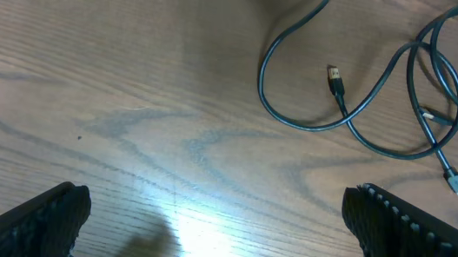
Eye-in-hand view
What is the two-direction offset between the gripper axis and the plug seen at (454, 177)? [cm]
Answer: right by 26.4 and down by 14.3
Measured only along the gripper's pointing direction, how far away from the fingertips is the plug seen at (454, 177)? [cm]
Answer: 17.4
